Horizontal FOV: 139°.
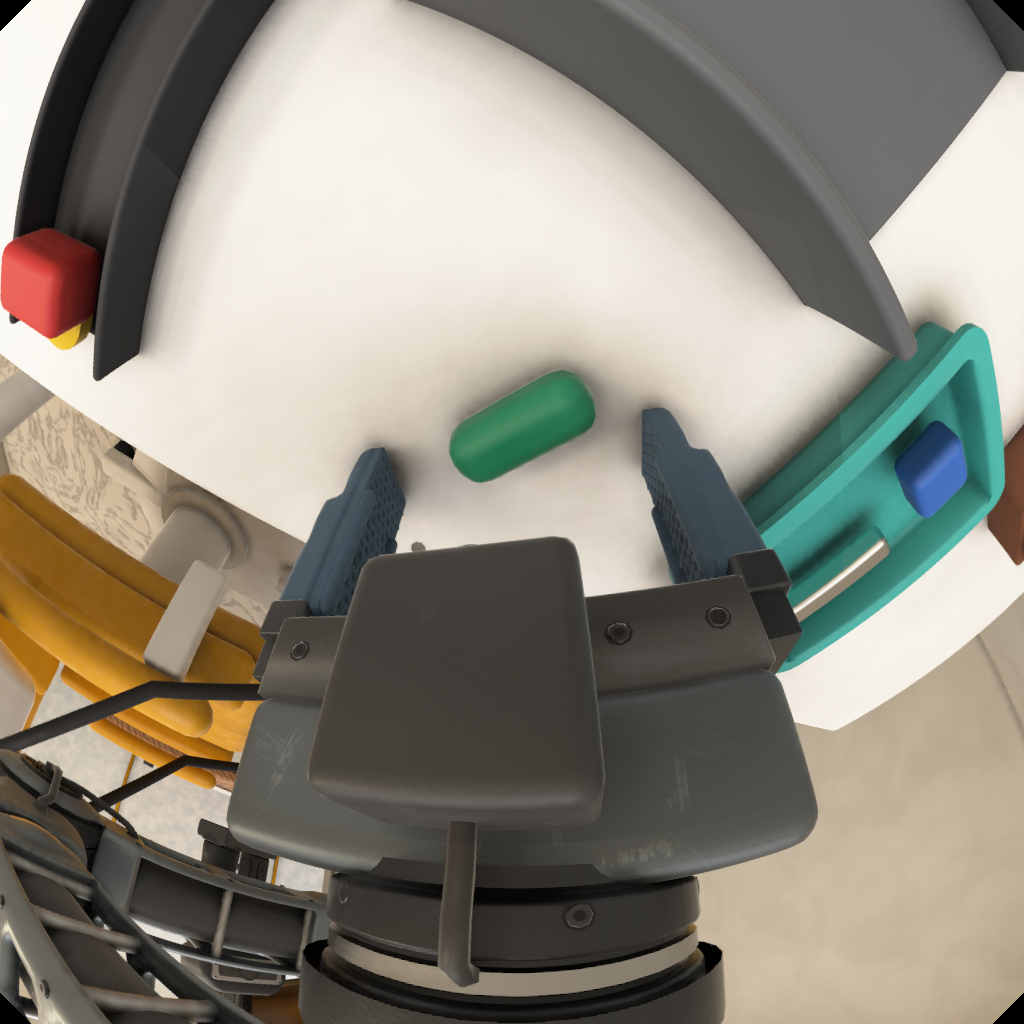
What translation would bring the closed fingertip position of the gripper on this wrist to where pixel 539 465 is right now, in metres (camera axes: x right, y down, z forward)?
(0.009, 0.003, 0.005)

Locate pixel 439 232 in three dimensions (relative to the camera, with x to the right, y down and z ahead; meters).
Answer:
(-0.022, -0.083, 0.106)

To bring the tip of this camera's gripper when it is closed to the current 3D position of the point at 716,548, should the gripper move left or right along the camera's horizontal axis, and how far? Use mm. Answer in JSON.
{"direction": "right", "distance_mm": 46}

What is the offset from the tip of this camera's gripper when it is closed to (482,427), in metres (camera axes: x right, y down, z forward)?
(-0.011, -0.006, -0.026)

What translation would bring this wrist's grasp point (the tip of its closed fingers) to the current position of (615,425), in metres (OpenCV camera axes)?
(0.037, -0.011, -0.007)

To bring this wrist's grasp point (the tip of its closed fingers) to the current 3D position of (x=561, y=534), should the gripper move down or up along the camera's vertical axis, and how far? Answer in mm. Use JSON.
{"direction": "down", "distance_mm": 30}

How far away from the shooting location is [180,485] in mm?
1187

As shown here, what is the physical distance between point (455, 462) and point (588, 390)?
49mm

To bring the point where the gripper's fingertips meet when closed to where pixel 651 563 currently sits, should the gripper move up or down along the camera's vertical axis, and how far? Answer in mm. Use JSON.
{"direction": "down", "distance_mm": 46}

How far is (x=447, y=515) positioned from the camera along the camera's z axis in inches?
7.04

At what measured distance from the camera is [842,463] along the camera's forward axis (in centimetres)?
12.2

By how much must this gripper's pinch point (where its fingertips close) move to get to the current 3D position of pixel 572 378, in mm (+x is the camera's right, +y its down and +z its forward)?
(17, -20, -33)

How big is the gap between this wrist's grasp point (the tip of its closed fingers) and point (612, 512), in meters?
0.050

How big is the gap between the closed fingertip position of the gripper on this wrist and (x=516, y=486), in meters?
0.015

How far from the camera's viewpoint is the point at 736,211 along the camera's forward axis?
3.54 inches

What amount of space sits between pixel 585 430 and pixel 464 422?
0.131 ft

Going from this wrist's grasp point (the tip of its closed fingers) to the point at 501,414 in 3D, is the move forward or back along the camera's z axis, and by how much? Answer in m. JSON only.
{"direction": "back", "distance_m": 0.028}

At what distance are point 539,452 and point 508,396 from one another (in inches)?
0.82

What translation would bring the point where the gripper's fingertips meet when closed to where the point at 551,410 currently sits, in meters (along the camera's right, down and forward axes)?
(0.010, -0.010, -0.034)

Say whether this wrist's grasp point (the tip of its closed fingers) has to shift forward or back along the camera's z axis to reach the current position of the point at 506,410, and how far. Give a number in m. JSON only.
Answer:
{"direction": "back", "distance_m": 0.029}
